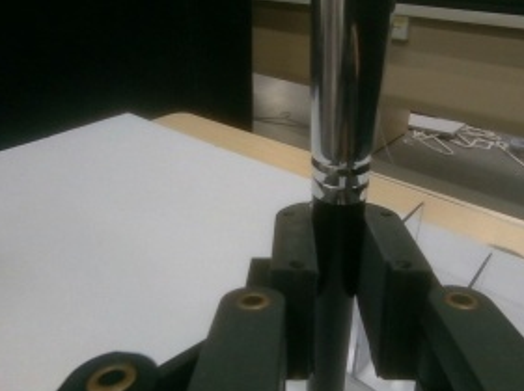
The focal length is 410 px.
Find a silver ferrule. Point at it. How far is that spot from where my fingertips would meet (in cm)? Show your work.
Where the fingertips would meet: pixel (328, 232), depth ≈ 11.2 cm
Silver ferrule: pixel (353, 8), depth ≈ 6.0 cm
Forward = object depth - fingertip depth = 6.0 - 11.2 = -5.2 cm
Right of the fingertips ≈ 0.0 cm
Down from the fingertips ≈ -3.6 cm
Distance = sqrt(forward^2 + right^2 + down^2) = sqrt((-5.2)^2 + 0.0^2 + (-3.6)^2) = 6.3 cm
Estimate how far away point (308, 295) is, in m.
0.073
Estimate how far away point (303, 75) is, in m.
1.838
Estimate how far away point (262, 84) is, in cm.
299.1
